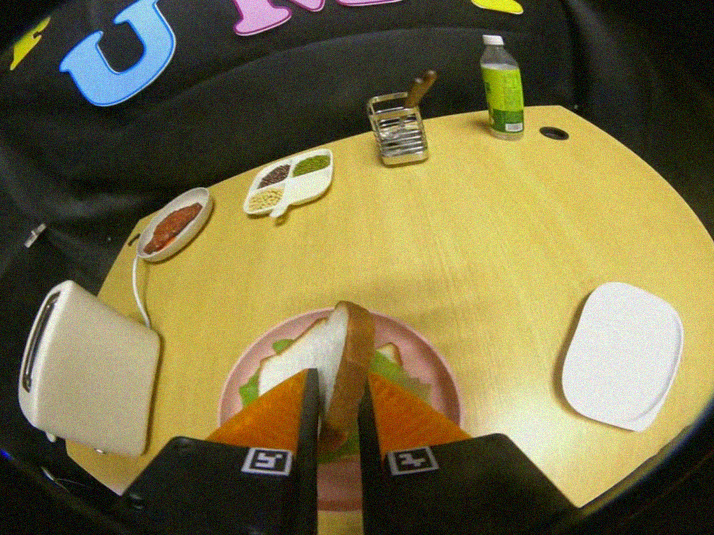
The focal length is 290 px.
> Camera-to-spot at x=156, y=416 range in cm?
23.7 centimetres.
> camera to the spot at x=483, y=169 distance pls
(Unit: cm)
36.2 centimetres.
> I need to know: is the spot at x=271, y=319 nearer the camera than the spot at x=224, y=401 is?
No.
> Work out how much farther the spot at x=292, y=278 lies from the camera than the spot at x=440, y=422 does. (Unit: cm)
23.4 centimetres.
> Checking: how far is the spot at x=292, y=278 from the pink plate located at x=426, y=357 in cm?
18.7 centimetres.
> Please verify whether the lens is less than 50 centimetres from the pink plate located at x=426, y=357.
Yes.
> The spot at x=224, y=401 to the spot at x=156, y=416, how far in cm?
14.9 centimetres.
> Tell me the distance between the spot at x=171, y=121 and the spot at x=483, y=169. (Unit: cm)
64.2 centimetres.
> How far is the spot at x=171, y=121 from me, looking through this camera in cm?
46.9 centimetres.
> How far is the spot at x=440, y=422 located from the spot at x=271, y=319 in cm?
23.7 centimetres.
